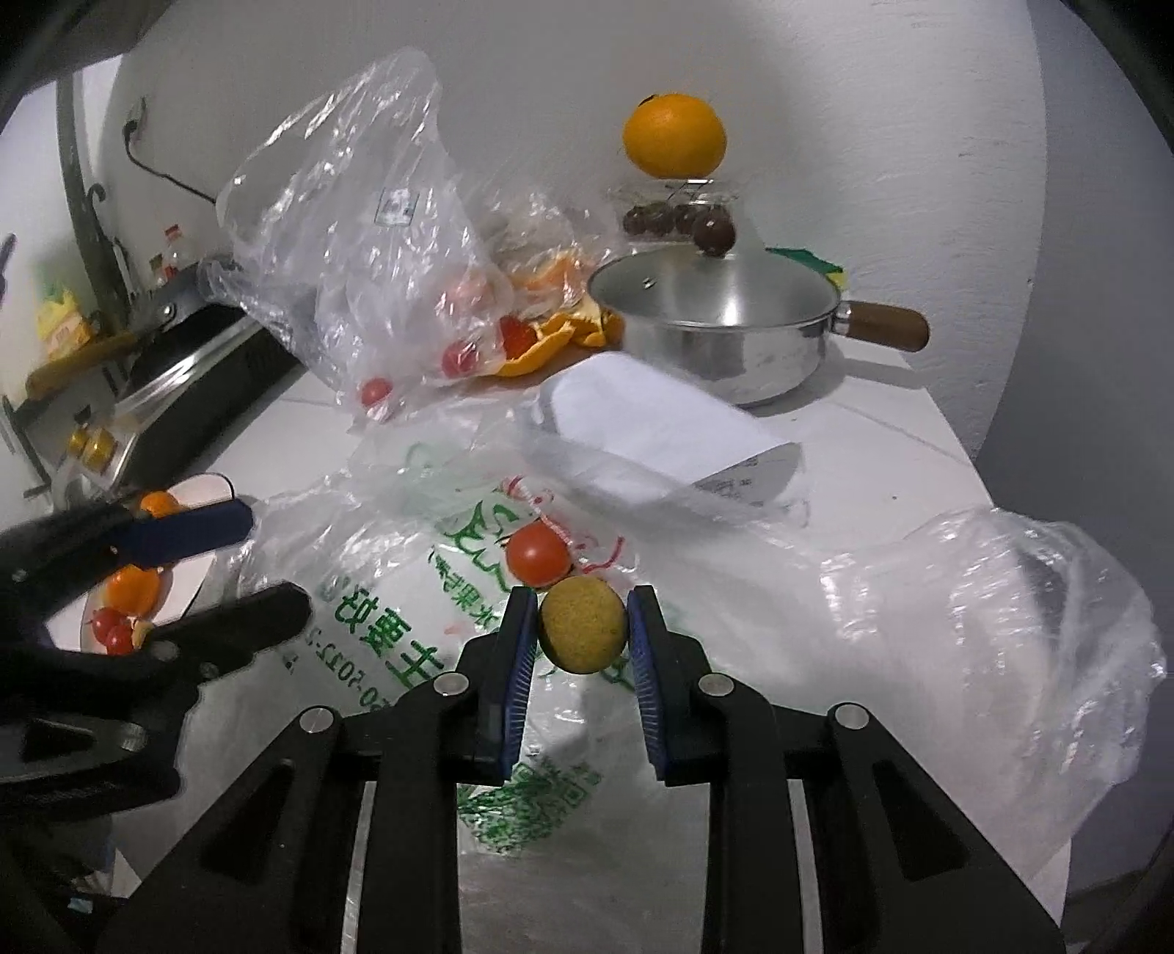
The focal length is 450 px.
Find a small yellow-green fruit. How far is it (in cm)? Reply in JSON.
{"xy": [585, 627], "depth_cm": 10.8}
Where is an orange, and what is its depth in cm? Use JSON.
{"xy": [674, 137], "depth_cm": 29.7}
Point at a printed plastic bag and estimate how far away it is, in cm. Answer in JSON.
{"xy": [585, 849], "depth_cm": 10.6}
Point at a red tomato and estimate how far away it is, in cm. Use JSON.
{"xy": [536, 551], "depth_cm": 18.0}
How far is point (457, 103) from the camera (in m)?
0.391
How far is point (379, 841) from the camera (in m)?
0.040
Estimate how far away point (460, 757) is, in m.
0.062
